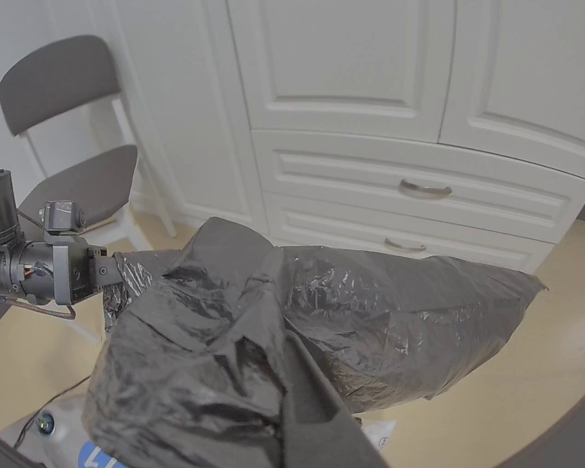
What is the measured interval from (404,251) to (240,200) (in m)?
0.491

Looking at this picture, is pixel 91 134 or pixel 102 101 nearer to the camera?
pixel 102 101

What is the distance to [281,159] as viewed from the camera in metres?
0.546

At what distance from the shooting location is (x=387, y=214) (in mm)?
557

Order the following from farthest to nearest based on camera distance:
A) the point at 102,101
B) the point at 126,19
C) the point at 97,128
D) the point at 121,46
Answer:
the point at 97,128 > the point at 102,101 > the point at 121,46 > the point at 126,19

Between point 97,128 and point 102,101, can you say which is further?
point 97,128

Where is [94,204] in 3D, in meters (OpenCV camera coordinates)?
(-0.382, -0.050, 0.363)

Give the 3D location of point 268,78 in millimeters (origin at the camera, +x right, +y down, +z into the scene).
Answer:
(-43, -310, 411)

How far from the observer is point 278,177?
0.591 meters

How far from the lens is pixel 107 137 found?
70.6cm

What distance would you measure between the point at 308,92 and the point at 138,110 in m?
0.539

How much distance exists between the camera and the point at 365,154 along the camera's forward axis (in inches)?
18.32

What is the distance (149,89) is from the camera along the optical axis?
504 millimetres

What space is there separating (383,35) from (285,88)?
0.208m

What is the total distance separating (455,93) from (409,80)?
8.4 cm

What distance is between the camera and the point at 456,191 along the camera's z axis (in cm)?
44.7

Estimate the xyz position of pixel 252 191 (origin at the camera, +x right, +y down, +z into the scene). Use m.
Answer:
(-0.113, -0.121, 0.657)

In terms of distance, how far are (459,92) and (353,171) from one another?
26.1 centimetres

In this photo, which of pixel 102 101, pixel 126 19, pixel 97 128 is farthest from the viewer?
pixel 97 128

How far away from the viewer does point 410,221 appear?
54.6 cm

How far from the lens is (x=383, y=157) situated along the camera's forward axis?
456 mm

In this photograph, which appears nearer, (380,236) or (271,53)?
(271,53)

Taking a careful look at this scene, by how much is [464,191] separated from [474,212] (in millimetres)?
63
